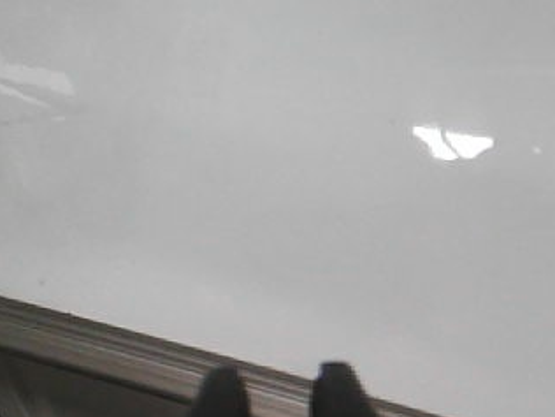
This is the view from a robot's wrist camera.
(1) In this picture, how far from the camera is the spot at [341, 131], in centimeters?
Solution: Its depth is about 28.0 centimeters.
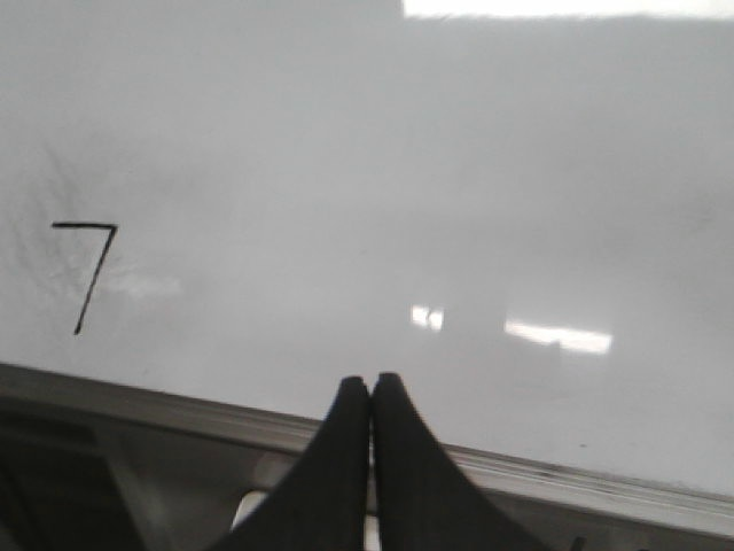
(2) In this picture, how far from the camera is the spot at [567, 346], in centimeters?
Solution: Its depth is about 28.1 centimeters.
